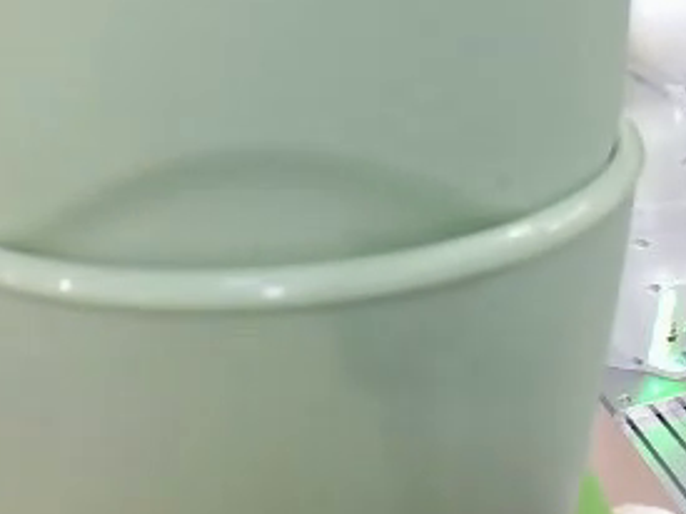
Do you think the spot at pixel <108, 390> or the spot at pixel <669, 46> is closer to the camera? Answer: The spot at pixel <108, 390>
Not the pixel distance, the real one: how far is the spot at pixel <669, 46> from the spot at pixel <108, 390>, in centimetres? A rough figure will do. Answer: 71 cm
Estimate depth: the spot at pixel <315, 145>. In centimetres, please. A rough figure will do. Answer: 6 cm
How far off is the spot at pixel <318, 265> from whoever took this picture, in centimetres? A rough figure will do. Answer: 7 cm
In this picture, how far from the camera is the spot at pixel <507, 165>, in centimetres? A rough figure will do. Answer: 7 cm
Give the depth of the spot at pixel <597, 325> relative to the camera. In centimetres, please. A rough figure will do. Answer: 9 cm
